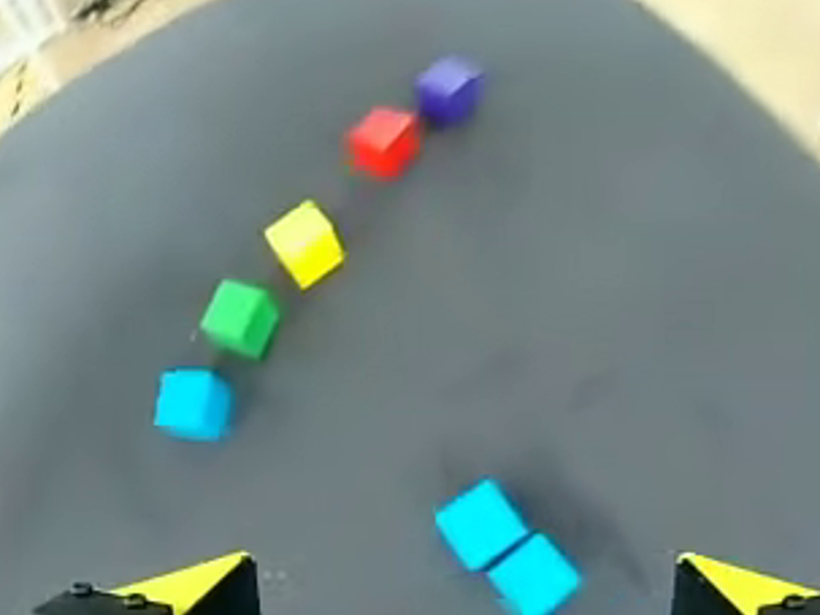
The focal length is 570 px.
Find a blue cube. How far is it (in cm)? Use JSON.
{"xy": [477, 524], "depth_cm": 24.9}
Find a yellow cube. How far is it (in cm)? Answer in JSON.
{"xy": [301, 239], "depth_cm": 30.5}
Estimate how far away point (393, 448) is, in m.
0.29
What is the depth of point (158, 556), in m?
0.27
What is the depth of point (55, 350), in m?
0.32
